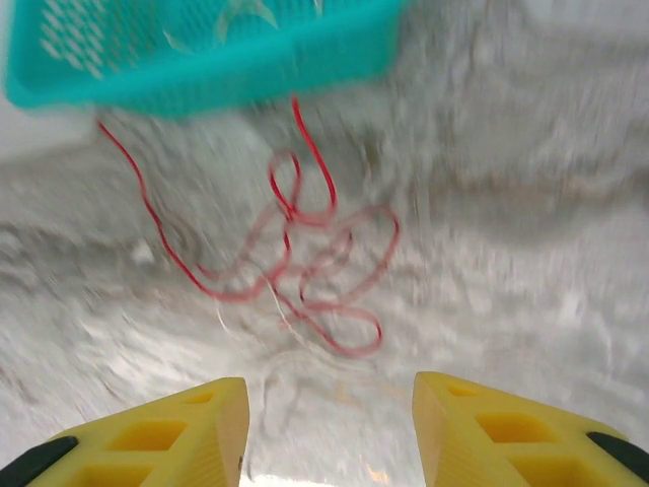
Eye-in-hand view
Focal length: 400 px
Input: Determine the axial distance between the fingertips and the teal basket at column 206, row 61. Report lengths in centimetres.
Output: 13.8 cm.
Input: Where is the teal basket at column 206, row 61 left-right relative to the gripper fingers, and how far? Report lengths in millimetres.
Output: Left by 57 mm.
